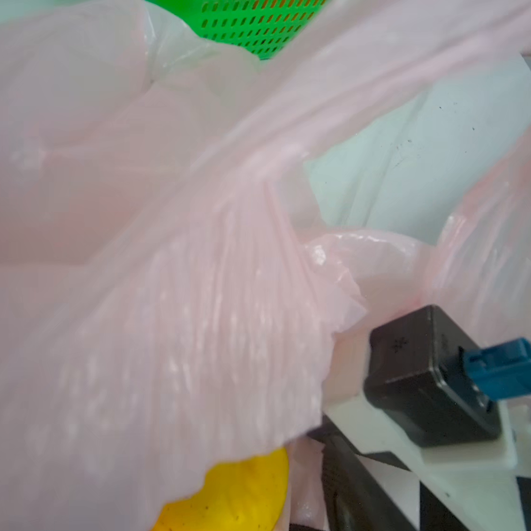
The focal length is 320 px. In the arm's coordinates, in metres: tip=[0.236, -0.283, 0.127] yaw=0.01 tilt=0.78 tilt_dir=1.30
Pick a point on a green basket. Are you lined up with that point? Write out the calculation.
Green basket: pixel (256, 24)
Where the gripper would land if lowered straight down: (178, 415)
Error right in the image: about 0.036 m
Error up in the image: about 0.243 m
Image right, in the arm's axes = (cos(yaw), sin(yaw)) = (cos(0.01), sin(0.01)) = (1.000, 0.010)
Image up, in the arm's axes = (-sin(yaw), cos(yaw)) = (-0.010, 1.000)
Move = error right * image right + error up * image up = 0.036 * (1.000, 0.010) + 0.243 * (-0.010, 1.000) = (0.034, 0.243) m
Goal = tip + move = (0.236, -0.283) + (0.034, 0.243) = (0.270, -0.040) m
Length of the move = sqrt(0.034^2 + 0.243^2) = 0.245 m
Lined up (within 0.02 m)? 0.245 >= 0.02, so no
